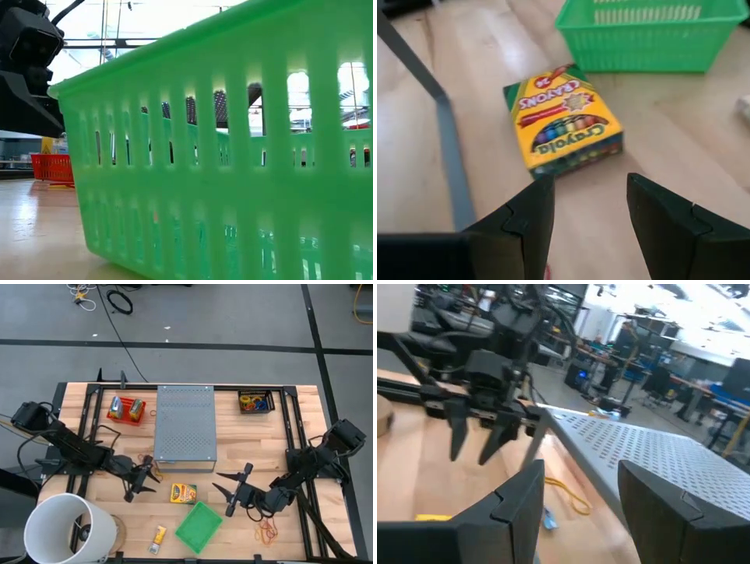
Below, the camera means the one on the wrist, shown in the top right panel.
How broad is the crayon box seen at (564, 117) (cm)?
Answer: It's about 7.1 centimeters across.
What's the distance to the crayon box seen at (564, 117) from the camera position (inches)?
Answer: Roughly 7.6 inches.
